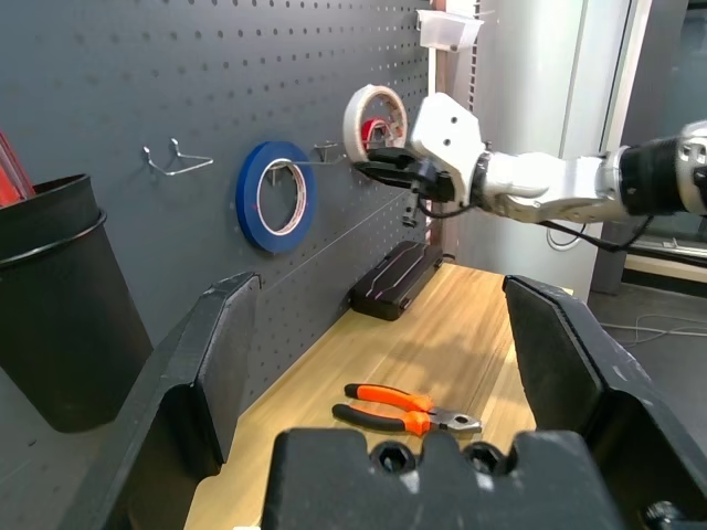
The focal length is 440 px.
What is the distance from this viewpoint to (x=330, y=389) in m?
0.515

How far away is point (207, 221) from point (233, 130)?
0.088 meters

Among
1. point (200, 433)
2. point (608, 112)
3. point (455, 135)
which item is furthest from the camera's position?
point (608, 112)

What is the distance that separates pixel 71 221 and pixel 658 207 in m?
0.395

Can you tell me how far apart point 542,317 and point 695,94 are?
1.871 metres

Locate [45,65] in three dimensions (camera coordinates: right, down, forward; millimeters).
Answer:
(-188, -123, 266)

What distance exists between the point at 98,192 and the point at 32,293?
0.457 ft

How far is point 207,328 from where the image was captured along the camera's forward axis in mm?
94

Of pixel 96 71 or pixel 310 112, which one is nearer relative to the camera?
pixel 96 71

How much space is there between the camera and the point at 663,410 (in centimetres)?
7.2

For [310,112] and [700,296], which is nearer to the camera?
[310,112]

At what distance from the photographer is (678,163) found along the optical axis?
12.50 inches

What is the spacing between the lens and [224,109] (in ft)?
1.280

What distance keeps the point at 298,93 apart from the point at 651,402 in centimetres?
46.4

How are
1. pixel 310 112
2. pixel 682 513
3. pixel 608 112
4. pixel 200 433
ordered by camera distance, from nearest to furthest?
pixel 682 513
pixel 200 433
pixel 310 112
pixel 608 112

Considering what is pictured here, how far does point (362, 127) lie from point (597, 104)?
1.903 ft

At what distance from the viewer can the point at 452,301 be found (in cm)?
66.7

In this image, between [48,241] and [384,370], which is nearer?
[48,241]

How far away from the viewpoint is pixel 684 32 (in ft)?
4.638

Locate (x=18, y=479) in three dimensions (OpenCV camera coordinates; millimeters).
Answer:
(-228, 146, 296)

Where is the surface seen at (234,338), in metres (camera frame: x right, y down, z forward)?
(-0.028, 0.017, 0.105)

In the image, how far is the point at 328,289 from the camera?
59.9cm

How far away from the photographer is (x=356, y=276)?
2.165 feet
